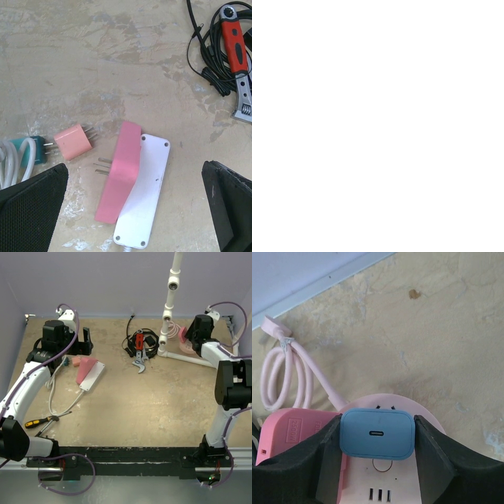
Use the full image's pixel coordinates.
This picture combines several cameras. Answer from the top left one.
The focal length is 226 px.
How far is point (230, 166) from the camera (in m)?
0.388
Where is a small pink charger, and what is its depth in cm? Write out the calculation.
Pixel: (73, 142)
Edge pixels: (70, 128), (82, 153)
Size in pixels = sqrt((82 - 70)^2 + (153 - 128)^2) = 28 px
True size: about 4.1 cm
Distance from the camera = focal length * true size / size in pixels = 226 * 4.1 / 28 = 33.1 cm
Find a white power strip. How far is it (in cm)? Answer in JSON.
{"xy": [145, 194], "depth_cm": 32.5}
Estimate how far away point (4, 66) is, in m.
0.356
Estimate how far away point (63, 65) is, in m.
0.372
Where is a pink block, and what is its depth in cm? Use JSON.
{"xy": [119, 173], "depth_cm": 24.0}
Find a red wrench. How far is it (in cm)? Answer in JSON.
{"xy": [240, 63], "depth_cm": 40.2}
